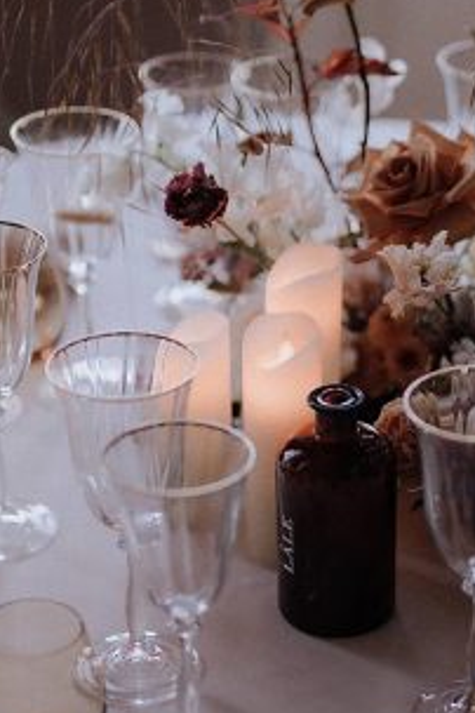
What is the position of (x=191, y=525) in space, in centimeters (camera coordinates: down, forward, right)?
(9, 95, -3)

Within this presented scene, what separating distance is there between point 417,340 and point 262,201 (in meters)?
0.19

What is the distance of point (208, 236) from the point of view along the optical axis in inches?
59.6

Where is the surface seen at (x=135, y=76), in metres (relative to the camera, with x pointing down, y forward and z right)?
(-0.26, 1.58, -0.09)

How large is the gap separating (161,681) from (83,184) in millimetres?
519

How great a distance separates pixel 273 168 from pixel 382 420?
0.93ft

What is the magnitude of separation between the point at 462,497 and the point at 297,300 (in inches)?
13.4

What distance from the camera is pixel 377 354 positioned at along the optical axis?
4.37 ft

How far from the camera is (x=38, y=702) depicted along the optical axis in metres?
1.04

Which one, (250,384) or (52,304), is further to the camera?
(52,304)

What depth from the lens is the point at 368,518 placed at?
1.14m

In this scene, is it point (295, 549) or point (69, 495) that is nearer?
point (295, 549)

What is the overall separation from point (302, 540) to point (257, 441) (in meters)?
0.11

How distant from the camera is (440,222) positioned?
4.02 ft

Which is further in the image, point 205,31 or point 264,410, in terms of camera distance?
point 205,31

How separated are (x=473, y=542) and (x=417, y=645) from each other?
0.55ft

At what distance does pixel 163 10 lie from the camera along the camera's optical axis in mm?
2214

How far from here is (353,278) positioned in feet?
4.56

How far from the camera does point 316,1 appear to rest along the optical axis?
4.12 ft

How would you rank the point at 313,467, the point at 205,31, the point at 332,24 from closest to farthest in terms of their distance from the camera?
1. the point at 313,467
2. the point at 205,31
3. the point at 332,24

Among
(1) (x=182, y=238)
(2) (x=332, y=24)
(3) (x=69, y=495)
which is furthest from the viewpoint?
(2) (x=332, y=24)

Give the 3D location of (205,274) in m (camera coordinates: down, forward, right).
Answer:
(-0.07, 1.48, -0.03)

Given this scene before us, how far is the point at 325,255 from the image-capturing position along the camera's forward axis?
1.31m
